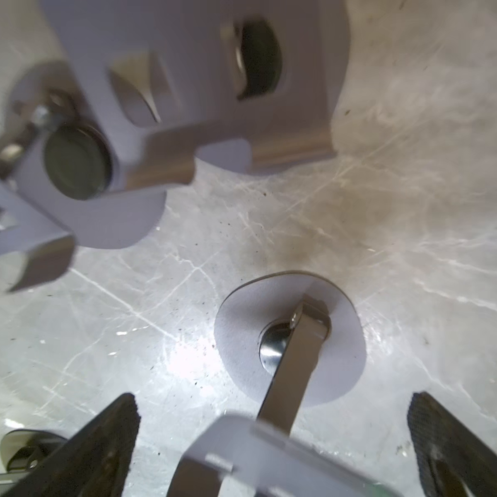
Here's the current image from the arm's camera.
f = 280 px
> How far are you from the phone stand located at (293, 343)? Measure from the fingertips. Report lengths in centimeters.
3.6
